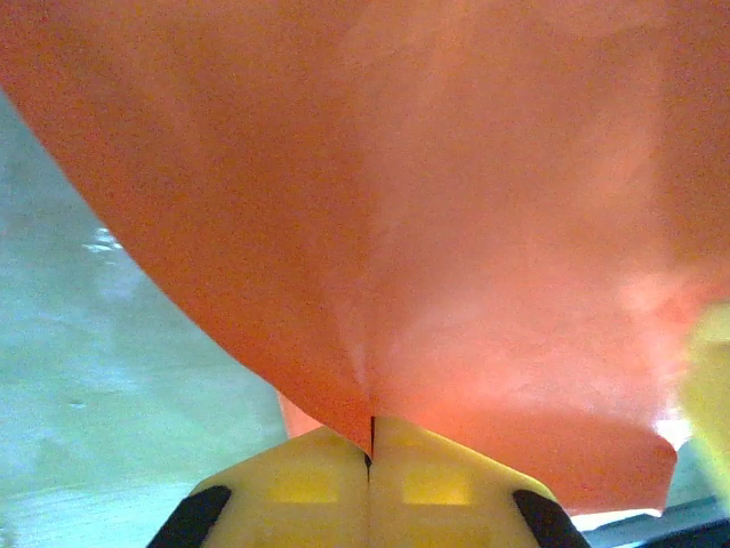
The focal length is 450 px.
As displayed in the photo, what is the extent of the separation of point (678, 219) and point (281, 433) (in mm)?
117

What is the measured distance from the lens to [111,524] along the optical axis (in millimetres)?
134

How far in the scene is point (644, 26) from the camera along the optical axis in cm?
8.0

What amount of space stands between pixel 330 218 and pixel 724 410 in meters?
0.079

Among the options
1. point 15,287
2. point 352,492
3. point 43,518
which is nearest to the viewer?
point 352,492

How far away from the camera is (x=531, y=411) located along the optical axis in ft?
0.459

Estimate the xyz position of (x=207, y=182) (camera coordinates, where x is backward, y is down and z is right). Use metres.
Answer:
(-0.080, -0.017, -0.028)

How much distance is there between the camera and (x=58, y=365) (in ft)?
0.317

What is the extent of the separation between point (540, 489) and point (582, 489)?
13.6 centimetres

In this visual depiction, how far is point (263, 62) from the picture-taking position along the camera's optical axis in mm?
71

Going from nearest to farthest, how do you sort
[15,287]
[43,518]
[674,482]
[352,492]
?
[352,492]
[15,287]
[43,518]
[674,482]

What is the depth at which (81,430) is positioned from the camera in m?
0.109

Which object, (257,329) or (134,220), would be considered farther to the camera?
(257,329)

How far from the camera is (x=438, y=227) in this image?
0.096m

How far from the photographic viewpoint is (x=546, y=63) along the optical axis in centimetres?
8.0

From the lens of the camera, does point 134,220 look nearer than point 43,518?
Yes

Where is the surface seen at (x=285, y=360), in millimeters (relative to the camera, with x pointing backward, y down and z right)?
(-108, 21, -19)

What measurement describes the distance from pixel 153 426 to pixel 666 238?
13.7 cm

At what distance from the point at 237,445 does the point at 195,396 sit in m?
0.024

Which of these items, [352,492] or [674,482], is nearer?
[352,492]

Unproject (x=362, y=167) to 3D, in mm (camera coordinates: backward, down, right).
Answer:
(-85, -20, 0)

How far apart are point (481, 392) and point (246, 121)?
97 millimetres

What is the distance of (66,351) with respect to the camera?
9.5cm
